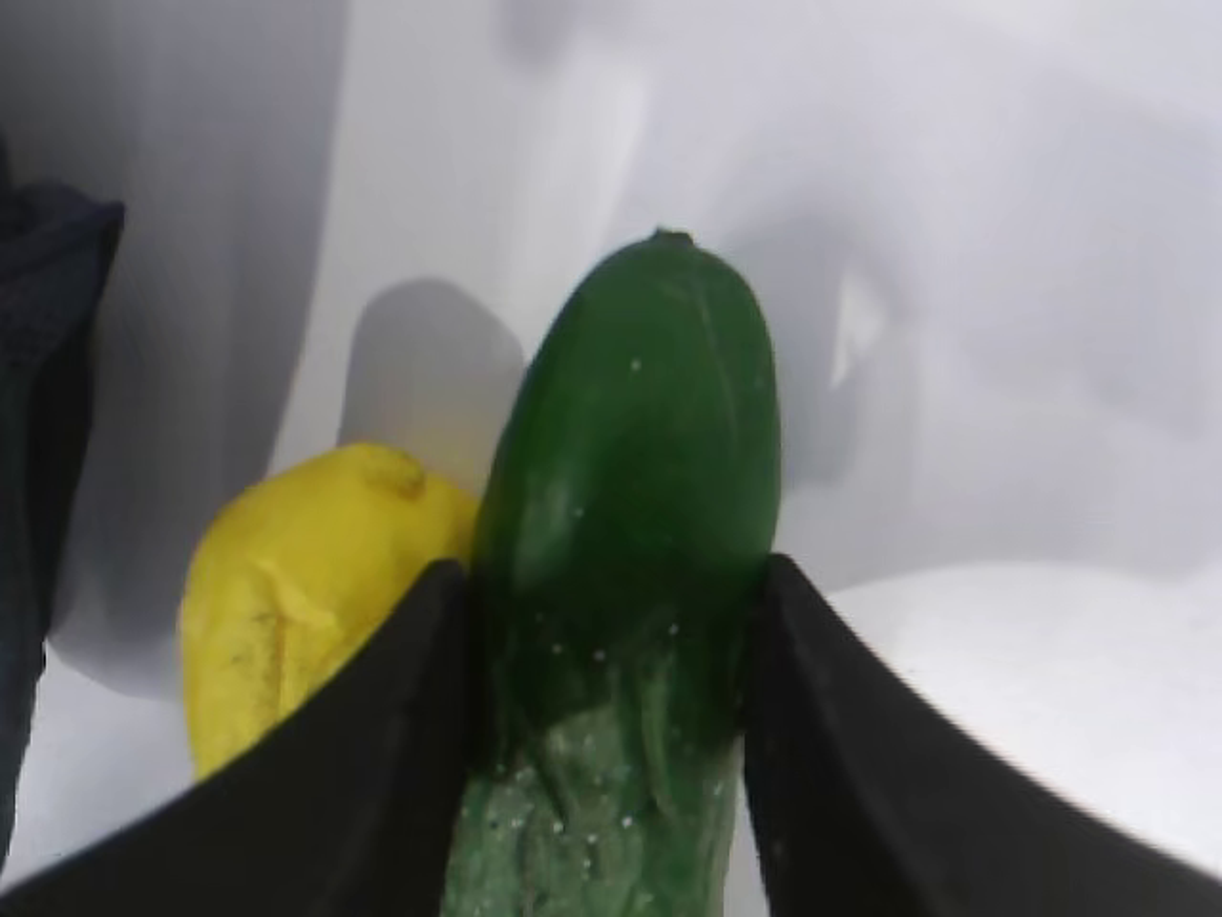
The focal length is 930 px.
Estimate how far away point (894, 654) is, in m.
0.14
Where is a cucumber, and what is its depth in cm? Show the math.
Position in the image: (631, 554)
Edge pixels: (472, 561), (752, 601)
Size in the image = √((752 - 472)² + (601 - 561)²) = 283 px
True size ≈ 3.3 cm
Distance = focal length × true size / size in the image = 930 × 3.3 / 283 = 10.8 cm
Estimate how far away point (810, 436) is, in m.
0.14
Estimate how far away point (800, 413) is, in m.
0.14
